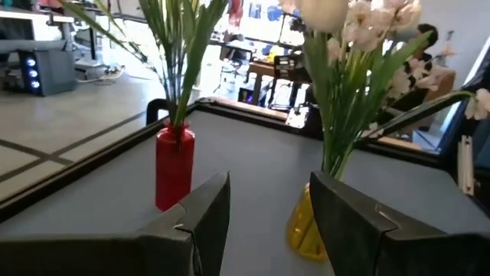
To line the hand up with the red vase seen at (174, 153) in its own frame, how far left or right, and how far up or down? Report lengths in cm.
Left 11 cm, then down 8 cm

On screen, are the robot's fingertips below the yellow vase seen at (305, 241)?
No

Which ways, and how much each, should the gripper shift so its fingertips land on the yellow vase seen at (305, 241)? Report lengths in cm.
Right 6 cm, then down 18 cm, then forward 16 cm

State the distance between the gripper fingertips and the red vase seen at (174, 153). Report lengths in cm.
25 cm

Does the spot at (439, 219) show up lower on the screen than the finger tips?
Yes

